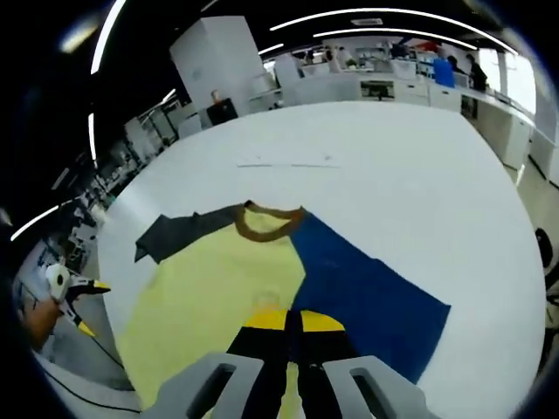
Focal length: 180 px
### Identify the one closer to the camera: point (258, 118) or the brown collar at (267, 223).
The brown collar at (267, 223)

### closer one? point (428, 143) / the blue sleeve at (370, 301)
The blue sleeve at (370, 301)

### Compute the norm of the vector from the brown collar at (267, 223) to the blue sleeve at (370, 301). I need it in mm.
188 mm

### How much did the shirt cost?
Can't tell from the photo

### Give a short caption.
A multicolored shirt lies on a white table in front of a gripper in a busy workspace.

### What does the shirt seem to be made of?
Fabric

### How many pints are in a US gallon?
Eight pints

